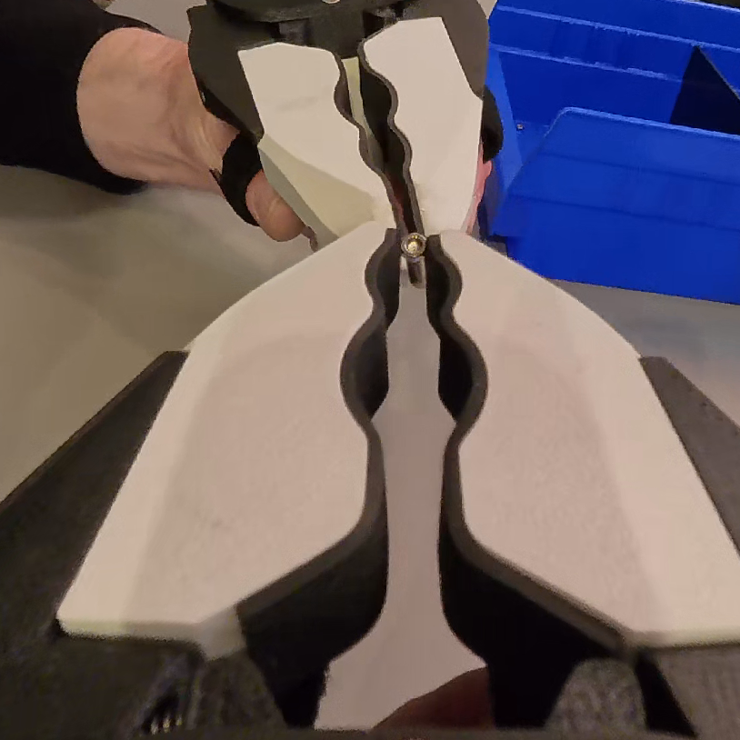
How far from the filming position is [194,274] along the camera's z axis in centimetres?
34.9

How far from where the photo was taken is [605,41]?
1.539ft

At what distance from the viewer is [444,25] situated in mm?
211

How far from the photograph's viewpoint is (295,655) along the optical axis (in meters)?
0.076

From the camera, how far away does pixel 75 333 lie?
31.3 centimetres
